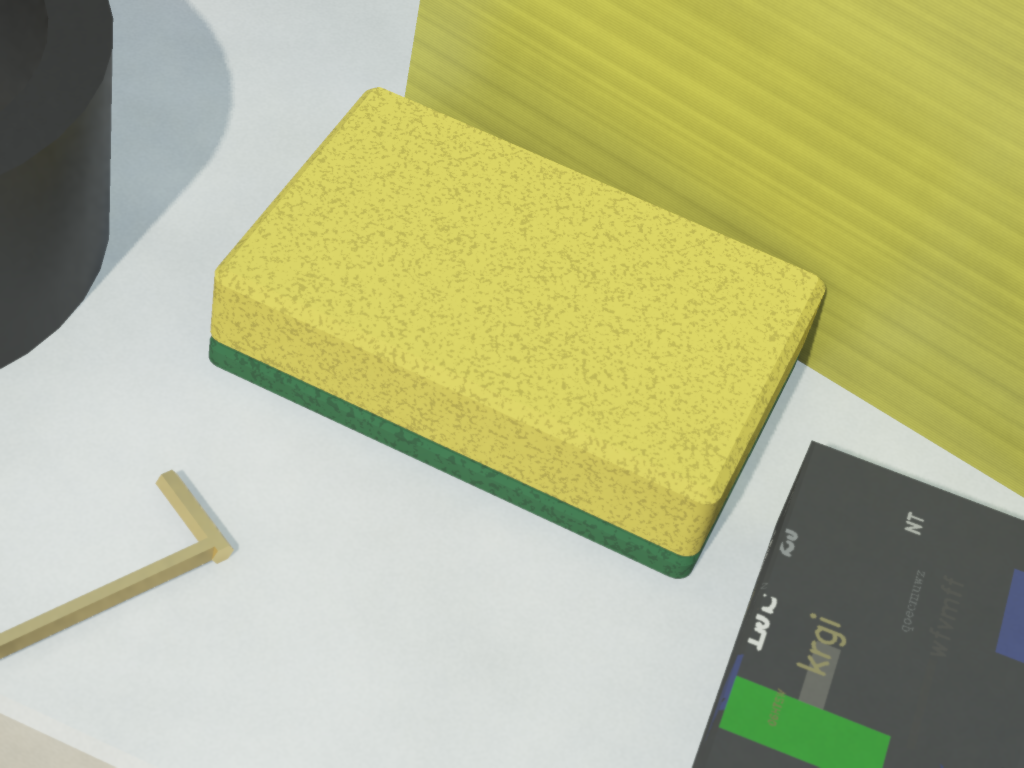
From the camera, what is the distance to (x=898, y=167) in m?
0.36

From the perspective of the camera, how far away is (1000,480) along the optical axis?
391 millimetres

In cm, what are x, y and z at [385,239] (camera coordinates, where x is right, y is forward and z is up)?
(-2.3, 37.2, 2.7)

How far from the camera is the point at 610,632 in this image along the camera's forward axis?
0.35 m

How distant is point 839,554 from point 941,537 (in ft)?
0.06

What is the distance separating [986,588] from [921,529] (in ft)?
0.05

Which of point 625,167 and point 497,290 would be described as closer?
point 497,290

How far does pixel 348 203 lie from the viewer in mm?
377

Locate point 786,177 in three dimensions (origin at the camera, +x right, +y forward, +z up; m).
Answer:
(0.052, 0.379, 0.039)

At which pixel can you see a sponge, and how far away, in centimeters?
(516, 326), 36.3 centimeters

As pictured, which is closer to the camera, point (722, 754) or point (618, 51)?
point (722, 754)

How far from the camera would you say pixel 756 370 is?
1.198 ft

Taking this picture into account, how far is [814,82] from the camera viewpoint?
36.2cm

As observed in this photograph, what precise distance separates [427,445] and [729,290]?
0.210 feet

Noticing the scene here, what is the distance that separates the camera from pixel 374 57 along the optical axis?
0.45 meters

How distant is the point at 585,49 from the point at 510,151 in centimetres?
2.4

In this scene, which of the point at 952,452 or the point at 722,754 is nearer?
the point at 722,754

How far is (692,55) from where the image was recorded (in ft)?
1.23
